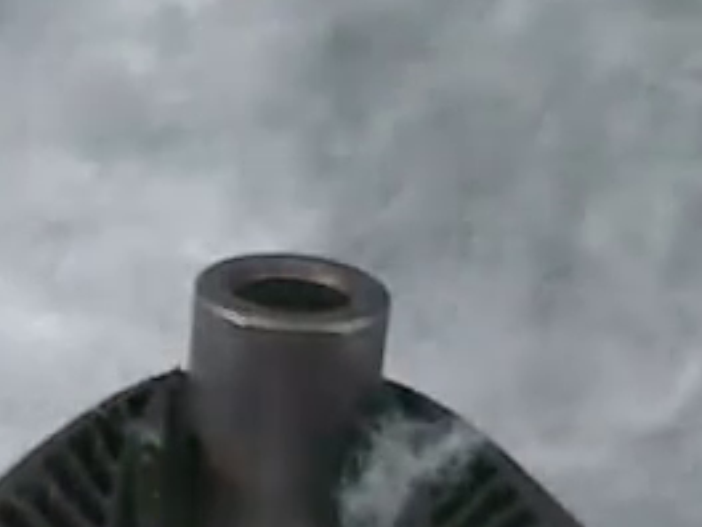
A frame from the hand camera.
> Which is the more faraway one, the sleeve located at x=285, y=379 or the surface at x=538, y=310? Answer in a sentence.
Seen from the camera, of the sleeve located at x=285, y=379 and the surface at x=538, y=310 the further one is the surface at x=538, y=310.
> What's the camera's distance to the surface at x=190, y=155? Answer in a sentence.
The photo places the surface at x=190, y=155 at a depth of 6.2 inches.
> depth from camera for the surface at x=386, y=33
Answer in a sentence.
The camera sees the surface at x=386, y=33 at a depth of 6.0 inches.
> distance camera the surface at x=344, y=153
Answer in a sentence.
Seen from the camera, the surface at x=344, y=153 lies at a depth of 6.1 inches.
